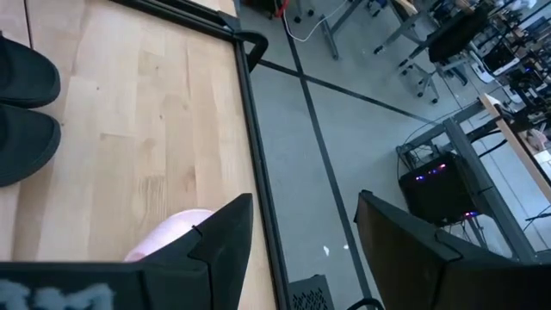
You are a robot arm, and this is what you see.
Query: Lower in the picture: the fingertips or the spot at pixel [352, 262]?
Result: The spot at pixel [352, 262]
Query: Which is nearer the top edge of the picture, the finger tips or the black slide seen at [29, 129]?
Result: The black slide seen at [29, 129]
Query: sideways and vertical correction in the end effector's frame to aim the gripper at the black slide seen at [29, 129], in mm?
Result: 288 mm to the left, 24 mm down
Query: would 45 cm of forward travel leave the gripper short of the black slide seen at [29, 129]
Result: No
